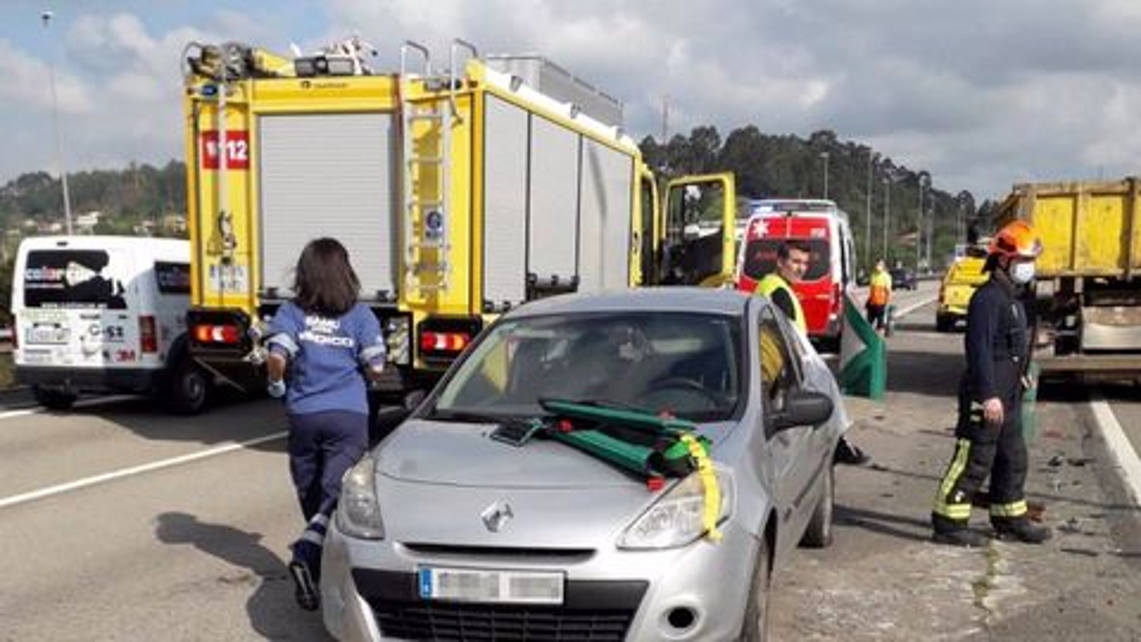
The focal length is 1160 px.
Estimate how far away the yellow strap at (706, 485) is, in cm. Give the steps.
Edge pixels: (693, 432), (719, 539)
True size ≈ 38.6 cm
Size in pixels = sqrt((719 - 693)^2 + (539 - 432)^2) = 110 px
Distance = focal length * true size / size in pixels = 1160 * 38.6 / 110 = 407.1 cm
